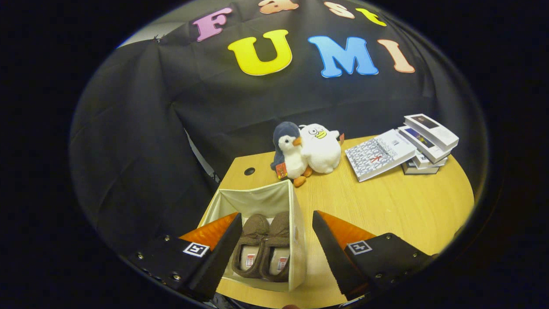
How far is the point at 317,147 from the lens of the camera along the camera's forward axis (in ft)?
1.464

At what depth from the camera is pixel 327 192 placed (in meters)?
0.418

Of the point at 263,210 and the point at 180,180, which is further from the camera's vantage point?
the point at 180,180

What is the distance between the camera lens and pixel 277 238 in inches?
11.42

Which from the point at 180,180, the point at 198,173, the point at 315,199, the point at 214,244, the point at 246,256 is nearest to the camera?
the point at 214,244

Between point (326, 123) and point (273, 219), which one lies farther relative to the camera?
point (326, 123)

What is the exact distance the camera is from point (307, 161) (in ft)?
1.580

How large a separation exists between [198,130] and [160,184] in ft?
1.467

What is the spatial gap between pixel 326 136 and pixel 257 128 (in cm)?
43.8

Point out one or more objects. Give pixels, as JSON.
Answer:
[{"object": "storage box", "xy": [297, 241]}, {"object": "table", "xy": [400, 210]}]

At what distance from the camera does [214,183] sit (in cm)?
96.8

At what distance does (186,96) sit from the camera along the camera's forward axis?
682 mm

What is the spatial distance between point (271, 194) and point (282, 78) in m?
0.628

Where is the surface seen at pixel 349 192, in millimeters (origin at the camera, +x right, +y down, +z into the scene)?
(232, 132, 386)

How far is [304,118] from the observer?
725mm

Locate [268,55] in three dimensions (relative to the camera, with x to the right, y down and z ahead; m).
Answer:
(-0.034, -0.579, 0.559)

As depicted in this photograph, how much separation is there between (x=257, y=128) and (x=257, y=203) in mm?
559

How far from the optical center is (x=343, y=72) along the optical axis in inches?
21.63
